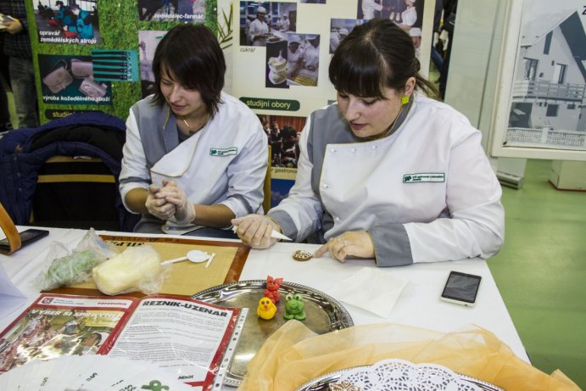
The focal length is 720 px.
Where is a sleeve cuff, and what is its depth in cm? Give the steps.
Position in the image: (391, 246)
Edges: (380, 226), (404, 265)
Size in pixels = √((404 - 380)² + (265 - 226)²) = 46 px
Actual size ≈ 9.4 cm
Depth = focal length · actual size / size in pixels = 720 · 9.4 / 46 = 147.1 cm
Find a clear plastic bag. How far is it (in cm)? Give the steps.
Position in the image: (73, 262)
Edges: (34, 283), (105, 242)
Size in pixels = √((105 - 34)² + (283 - 242)²) = 82 px
Actual size ≈ 16.1 cm
Depth = focal length · actual size / size in pixels = 720 · 16.1 / 82 = 141.4 cm
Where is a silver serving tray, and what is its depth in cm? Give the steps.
Position in the image: (261, 327)
Edges: (192, 297), (344, 309)
Size in pixels = √((344 - 192)² + (309 - 297)²) = 152 px
Actual size ≈ 27.9 cm
Depth = focal length · actual size / size in pixels = 720 · 27.9 / 152 = 132.2 cm
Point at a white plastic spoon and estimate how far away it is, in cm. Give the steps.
Position in the image: (190, 257)
Edges: (161, 262), (209, 254)
Size in pixels = √((209 - 161)² + (262 - 254)²) = 49 px
Actual size ≈ 9.9 cm
Depth = focal length · actual size / size in pixels = 720 · 9.9 / 49 = 145.5 cm
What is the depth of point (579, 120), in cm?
204.2
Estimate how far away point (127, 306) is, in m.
1.309
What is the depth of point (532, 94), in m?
2.044
